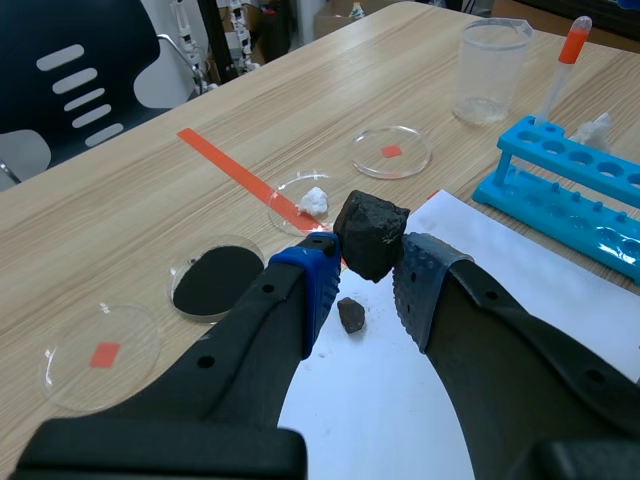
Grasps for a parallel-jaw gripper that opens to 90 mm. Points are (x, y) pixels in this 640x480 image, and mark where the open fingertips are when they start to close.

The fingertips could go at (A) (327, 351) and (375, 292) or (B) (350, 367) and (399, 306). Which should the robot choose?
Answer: A

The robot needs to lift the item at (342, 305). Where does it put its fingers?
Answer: [[325, 320], [378, 317]]

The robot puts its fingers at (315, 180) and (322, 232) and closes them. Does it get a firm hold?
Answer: Yes

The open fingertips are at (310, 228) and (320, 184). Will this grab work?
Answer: Yes

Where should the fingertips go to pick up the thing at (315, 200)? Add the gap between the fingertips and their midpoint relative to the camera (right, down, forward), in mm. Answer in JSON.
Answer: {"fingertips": [[288, 210], [338, 203]], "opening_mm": 51, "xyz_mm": [-10, -41, 398]}

